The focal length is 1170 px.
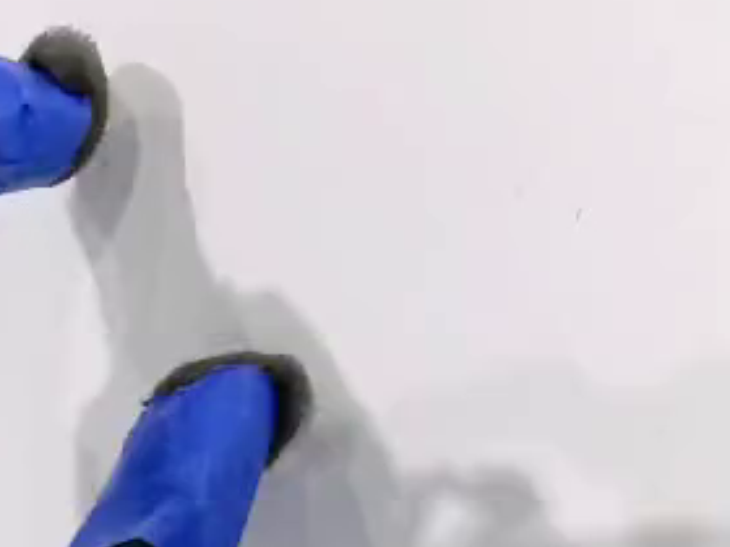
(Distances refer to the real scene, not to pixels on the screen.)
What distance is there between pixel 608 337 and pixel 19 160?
5.5 centimetres

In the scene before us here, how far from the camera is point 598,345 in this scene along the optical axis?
10.4 cm

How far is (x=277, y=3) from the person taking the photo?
0.357 ft

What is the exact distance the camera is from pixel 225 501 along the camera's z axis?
0.339 ft

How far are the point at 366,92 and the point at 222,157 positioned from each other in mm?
17

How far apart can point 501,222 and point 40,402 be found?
59 millimetres

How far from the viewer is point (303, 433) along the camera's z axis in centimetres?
11.9

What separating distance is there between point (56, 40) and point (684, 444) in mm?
72

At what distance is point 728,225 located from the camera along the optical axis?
97 millimetres

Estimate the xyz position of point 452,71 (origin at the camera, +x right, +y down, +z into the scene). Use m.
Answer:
(0.008, -0.018, 0.104)

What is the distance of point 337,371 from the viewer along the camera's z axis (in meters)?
0.115

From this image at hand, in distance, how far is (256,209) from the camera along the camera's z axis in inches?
4.53

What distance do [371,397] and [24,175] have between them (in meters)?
0.039

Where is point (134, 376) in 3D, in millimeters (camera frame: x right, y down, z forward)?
(-25, 11, 126)

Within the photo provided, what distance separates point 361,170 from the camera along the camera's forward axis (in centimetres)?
11.0

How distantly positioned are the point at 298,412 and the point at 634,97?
0.150ft

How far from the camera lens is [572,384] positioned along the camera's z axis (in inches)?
4.18

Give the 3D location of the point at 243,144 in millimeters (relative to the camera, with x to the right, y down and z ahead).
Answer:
(-12, -13, 114)
